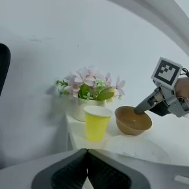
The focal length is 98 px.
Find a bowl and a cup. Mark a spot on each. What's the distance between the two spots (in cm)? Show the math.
Bowl: pixel (132, 122), depth ≈ 30.4 cm
Cup: pixel (97, 123), depth ≈ 22.2 cm
Gap across the image ≈ 12.7 cm
Depth gap = 30.4 - 22.2 = 8.2 cm
Distance = √(gap across the image² + depth gap²) = √(12.7² + 8.2²) = 15.1 cm
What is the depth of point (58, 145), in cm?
45.3
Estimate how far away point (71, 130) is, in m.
0.279
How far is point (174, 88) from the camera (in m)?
0.186
